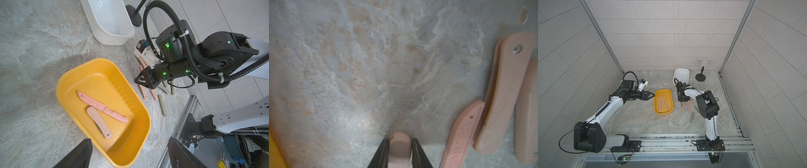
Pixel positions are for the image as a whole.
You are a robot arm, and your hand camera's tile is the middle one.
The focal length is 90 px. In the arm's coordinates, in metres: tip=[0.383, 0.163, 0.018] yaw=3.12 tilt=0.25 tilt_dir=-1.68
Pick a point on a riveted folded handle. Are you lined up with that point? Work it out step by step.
Riveted folded handle: pixel (507, 90)
Spot straight below the gripper: (400, 141)
Gap right in the picture ≈ 0.086 m
Gap up in the picture ≈ 0.053 m
Picture right, in the arm's axes = (cos(yaw), sin(yaw)) = (cos(3.12), sin(3.12)) = (-1.000, 0.022)
Picture up, in the arm's axes = (-sin(yaw), cos(yaw)) = (-0.022, -1.000)
Move = gap right * picture right + gap up * picture up = 0.086 * (-1.000, 0.022) + 0.053 * (-0.022, -1.000) = (-0.087, -0.051) m
Target = tip + move = (0.383, 0.163) + (-0.087, -0.051) = (0.296, 0.112) m
Distance to move = sqrt((-0.087)^2 + (-0.051)^2) = 0.101 m
Lined up (within 0.02 m)? 0.101 >= 0.02, so no
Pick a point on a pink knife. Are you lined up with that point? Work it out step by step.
Pink knife: pixel (399, 151)
Spot straight below the gripper: (400, 141)
Gap right in the picture ≈ -0.001 m
Gap up in the picture ≈ -0.002 m
Picture right, in the arm's axes = (cos(yaw), sin(yaw)) = (cos(3.12), sin(3.12)) = (-1.000, 0.022)
Picture up, in the arm's axes = (-sin(yaw), cos(yaw)) = (-0.022, -1.000)
Move = gap right * picture right + gap up * picture up = -0.001 * (-1.000, 0.022) + (-0.002) * (-0.022, -1.000) = (0.001, 0.002) m
Target = tip + move = (0.383, 0.163) + (0.001, 0.002) = (0.384, 0.165) m
Distance to move = sqrt(0.001^2 + 0.002^2) = 0.002 m
Lined up (within 0.02 m)? 0.002 < 0.02, so yes
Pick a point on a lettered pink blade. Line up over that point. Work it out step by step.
Lettered pink blade: pixel (461, 138)
Spot straight below the gripper: (400, 141)
Gap right in the picture ≈ 0.060 m
Gap up in the picture ≈ 0.005 m
Picture right, in the arm's axes = (cos(yaw), sin(yaw)) = (cos(3.12), sin(3.12)) = (-1.000, 0.022)
Picture up, in the arm's axes = (-sin(yaw), cos(yaw)) = (-0.022, -1.000)
Move = gap right * picture right + gap up * picture up = 0.060 * (-1.000, 0.022) + 0.005 * (-0.022, -1.000) = (-0.060, -0.004) m
Target = tip + move = (0.383, 0.163) + (-0.060, -0.004) = (0.323, 0.159) m
Distance to move = sqrt((-0.060)^2 + (-0.004)^2) = 0.060 m
Lined up before the move (within 0.02 m)? 0.060 >= 0.02, so no
